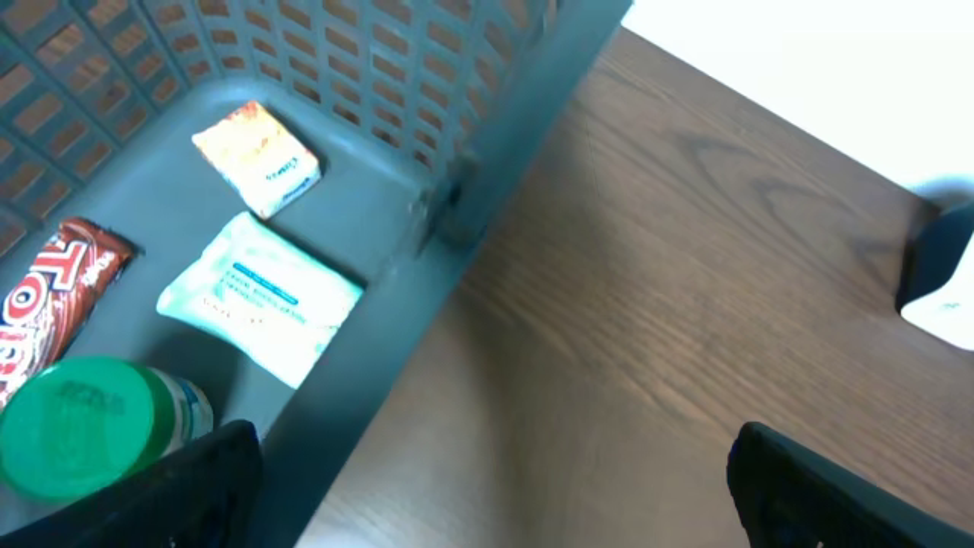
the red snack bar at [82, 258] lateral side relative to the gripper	Left.
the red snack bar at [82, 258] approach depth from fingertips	0.213 m.
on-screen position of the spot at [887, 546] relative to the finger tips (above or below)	Below.
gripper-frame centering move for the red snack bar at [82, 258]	0.260 m to the left / 0.055 m down.
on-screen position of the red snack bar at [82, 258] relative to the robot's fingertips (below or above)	Above.
